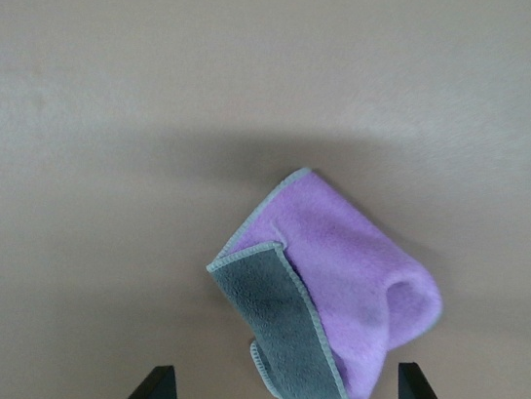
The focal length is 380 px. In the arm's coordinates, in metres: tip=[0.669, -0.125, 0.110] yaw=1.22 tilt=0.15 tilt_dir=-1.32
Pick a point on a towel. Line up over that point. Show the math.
Towel: at (326, 323)
Going straight down, the gripper lands at: (313, 295)
Error right in the image: about 0.009 m
Error up in the image: about -0.019 m
Image right, in the arm's axes = (cos(yaw), sin(yaw)) = (cos(1.22), sin(1.22)) = (0.344, 0.939)
Image up, in the arm's axes = (-sin(yaw), cos(yaw)) = (-0.939, 0.344)
Move = error right * image right + error up * image up = 0.009 * (0.344, 0.939) + (-0.019) * (-0.939, 0.344) = (0.021, 0.002) m
New position = tip + move = (0.669, -0.125) + (0.021, 0.002) = (0.690, -0.123) m
Length of the move = sqrt(0.021^2 + 0.002^2) = 0.021 m
Already lined up (within 0.02 m)? 0.021 >= 0.02, so no
